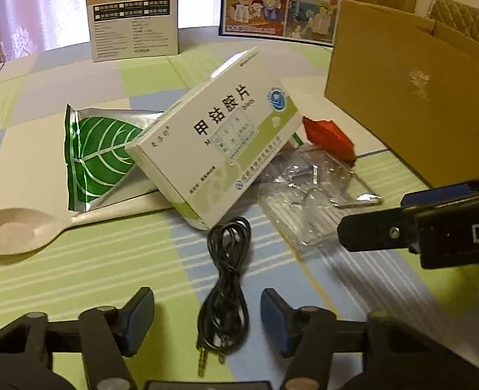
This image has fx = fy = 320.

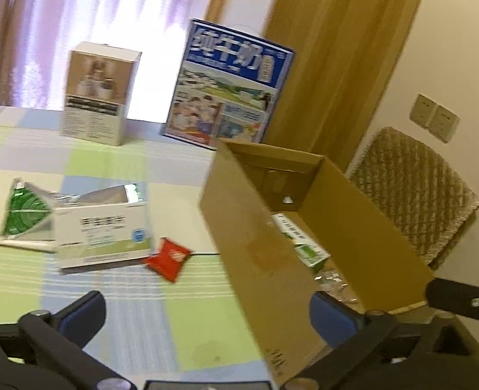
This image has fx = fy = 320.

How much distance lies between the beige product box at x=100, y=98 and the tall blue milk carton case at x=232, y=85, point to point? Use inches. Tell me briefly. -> Roughly 10.6 in.
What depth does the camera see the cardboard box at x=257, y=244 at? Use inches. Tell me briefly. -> Looks like 13.9 in.
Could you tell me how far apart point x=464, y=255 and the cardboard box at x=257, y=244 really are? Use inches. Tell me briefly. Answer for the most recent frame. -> It's about 27.4 in.
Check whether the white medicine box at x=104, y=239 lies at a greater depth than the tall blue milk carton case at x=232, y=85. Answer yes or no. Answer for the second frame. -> No.
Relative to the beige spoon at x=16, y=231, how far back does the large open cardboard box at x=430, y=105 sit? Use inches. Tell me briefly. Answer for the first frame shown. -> The large open cardboard box at x=430, y=105 is farther by 2.4 in.
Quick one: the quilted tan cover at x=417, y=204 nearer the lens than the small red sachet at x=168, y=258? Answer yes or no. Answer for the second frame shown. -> No.
